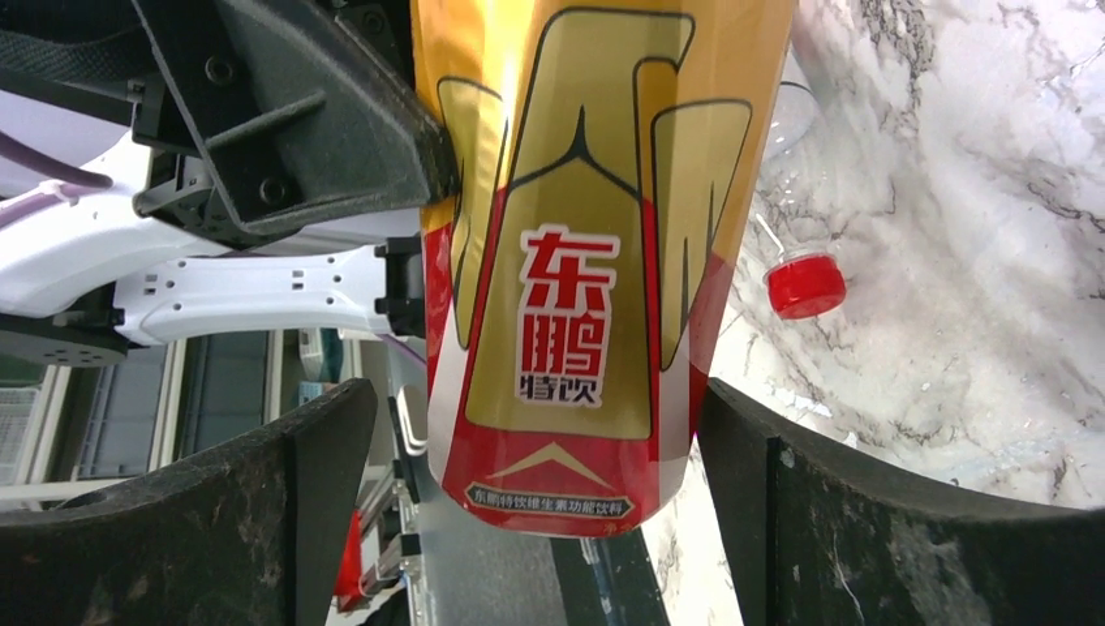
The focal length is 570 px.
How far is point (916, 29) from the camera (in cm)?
25.3
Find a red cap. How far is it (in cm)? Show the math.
Location: (807, 290)
Opposite edges: (769, 296), (841, 276)
Apparent size = sqrt((841 - 769)^2 + (296 - 276)^2) = 75 px
Actual size ≈ 3.1 cm
Depth = focal length * actual size / apparent size = 570 * 3.1 / 75 = 23.6 cm
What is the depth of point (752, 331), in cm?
32.3
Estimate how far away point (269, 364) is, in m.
2.18
